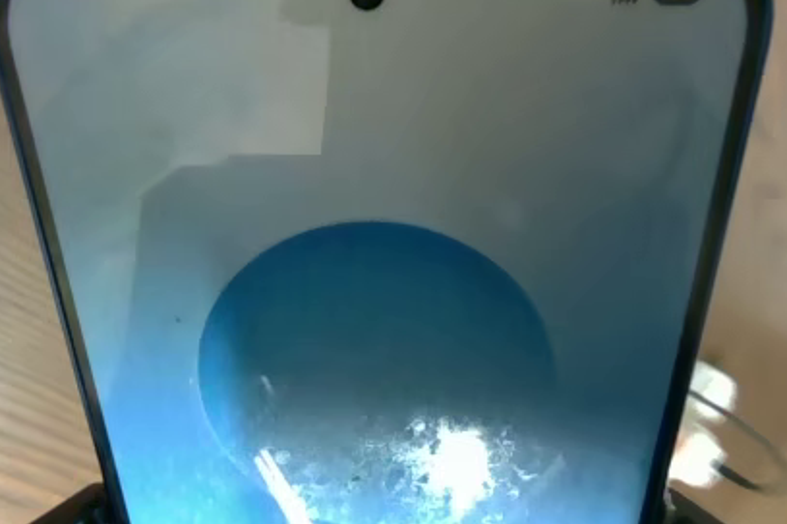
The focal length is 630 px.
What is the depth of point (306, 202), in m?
0.07
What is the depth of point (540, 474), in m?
0.08
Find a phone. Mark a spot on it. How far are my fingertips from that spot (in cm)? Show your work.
Where the fingertips would meet: pixel (381, 523), depth ~ 9.5 cm
Phone: pixel (379, 155), depth ~ 6.5 cm
Forward = object depth - fingertip depth = 6.5 - 9.5 = -3.0 cm
Right of the fingertips ~ 0.0 cm
Down from the fingertips ~ -4.9 cm
Distance = sqrt(forward**2 + right**2 + down**2) = sqrt((-3.0)**2 + 0.0**2 + (-4.9)**2) = 5.7 cm
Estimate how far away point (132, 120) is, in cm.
6.5
